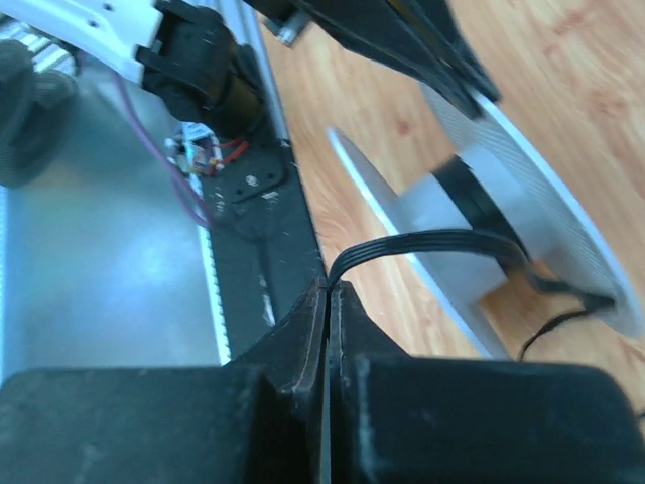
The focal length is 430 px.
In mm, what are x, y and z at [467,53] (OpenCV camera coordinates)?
(57, -74, 169)

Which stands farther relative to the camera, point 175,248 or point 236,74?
point 175,248

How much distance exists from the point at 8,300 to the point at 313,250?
46.6 centimetres

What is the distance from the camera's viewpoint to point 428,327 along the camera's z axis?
1.185 feet

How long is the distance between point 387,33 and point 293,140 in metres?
0.316

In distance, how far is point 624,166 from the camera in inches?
13.02

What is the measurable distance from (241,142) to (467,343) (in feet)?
1.017

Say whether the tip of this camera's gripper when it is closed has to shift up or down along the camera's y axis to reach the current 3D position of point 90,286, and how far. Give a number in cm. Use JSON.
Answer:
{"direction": "down", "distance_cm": 3.9}

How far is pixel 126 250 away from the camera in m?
0.527

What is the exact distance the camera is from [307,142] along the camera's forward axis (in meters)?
0.460

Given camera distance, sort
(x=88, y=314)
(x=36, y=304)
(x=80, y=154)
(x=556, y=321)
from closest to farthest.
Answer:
1. (x=556, y=321)
2. (x=88, y=314)
3. (x=36, y=304)
4. (x=80, y=154)

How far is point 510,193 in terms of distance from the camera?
22.2 centimetres

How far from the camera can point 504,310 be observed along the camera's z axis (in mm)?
341

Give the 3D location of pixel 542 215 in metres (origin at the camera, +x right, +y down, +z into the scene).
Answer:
(0.112, -0.014, 0.218)

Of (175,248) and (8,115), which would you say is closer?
(175,248)

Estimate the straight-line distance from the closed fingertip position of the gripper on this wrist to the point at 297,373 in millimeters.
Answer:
78

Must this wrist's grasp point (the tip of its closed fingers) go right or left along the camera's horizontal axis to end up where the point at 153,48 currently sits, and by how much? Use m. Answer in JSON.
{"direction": "left", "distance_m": 0.136}

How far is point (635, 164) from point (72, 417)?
400mm

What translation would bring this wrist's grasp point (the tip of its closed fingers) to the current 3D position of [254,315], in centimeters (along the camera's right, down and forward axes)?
(-6.2, 5.5, 27.7)

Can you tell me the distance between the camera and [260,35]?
53.1cm

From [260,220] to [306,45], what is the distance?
21.2 cm

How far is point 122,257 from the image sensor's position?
1.730 feet

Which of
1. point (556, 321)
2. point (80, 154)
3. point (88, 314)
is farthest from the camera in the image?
point (80, 154)

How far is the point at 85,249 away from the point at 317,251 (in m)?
0.332

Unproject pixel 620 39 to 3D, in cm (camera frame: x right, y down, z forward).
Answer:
(25.0, -16.9, 35.5)

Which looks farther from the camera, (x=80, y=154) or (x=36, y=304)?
(x=80, y=154)

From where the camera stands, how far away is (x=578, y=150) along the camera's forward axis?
0.347 m
